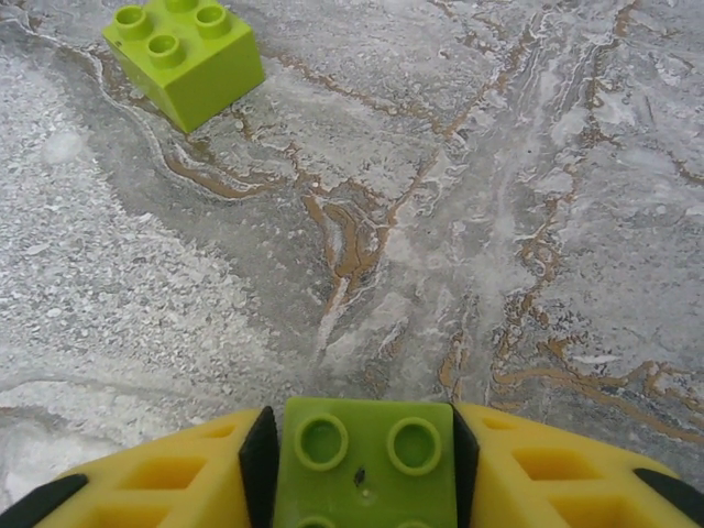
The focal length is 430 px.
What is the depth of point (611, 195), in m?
0.120
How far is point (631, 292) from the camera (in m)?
0.109
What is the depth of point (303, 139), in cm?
13.0
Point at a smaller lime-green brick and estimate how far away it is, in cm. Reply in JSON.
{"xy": [187, 52], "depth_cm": 11.8}
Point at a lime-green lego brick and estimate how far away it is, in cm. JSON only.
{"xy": [365, 464], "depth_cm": 7.6}
